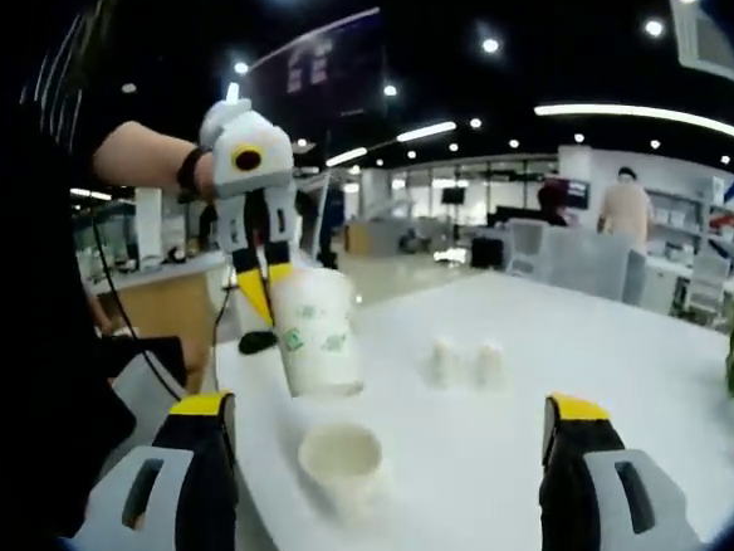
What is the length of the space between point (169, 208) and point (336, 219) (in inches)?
171.56

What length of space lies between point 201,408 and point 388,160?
6484 mm

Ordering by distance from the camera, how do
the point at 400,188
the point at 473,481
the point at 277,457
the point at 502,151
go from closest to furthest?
1. the point at 473,481
2. the point at 277,457
3. the point at 502,151
4. the point at 400,188

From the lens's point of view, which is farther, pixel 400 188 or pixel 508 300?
pixel 400 188

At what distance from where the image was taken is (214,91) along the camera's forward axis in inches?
98.19

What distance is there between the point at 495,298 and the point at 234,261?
838 millimetres

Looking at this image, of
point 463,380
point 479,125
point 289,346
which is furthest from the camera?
point 479,125

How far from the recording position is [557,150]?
3855 millimetres

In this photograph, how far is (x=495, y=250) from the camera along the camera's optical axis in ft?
13.47

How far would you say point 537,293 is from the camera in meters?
0.86

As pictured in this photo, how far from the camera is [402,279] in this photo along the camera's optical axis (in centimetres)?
415.6

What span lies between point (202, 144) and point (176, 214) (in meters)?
7.03

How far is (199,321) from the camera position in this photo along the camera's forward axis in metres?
1.62

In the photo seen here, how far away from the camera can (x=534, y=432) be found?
27.5 centimetres

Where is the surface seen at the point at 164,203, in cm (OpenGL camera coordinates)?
(-506.2, 179.5, -501.2)

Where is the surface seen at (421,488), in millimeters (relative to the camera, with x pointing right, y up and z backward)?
(57, -241, -226)

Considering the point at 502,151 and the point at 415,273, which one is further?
the point at 502,151

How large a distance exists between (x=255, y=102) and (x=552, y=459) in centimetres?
101.9

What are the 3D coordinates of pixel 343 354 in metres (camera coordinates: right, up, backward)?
(-0.015, -0.051, -0.167)

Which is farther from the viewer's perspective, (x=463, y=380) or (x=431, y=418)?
(x=463, y=380)

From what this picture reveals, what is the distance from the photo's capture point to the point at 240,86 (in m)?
0.72

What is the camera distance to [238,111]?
0.616ft

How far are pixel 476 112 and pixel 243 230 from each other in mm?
4736
